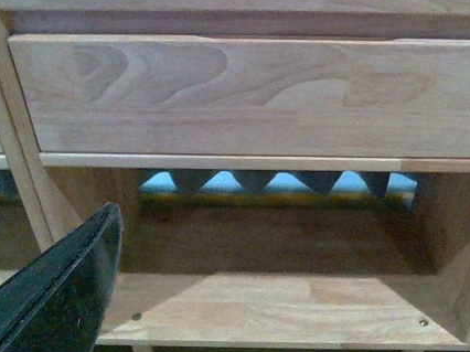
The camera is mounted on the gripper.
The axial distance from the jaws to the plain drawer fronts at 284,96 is 32.1 centimeters.
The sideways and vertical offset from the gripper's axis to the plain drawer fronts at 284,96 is 1.3 centimeters right and 13.0 centimeters down.
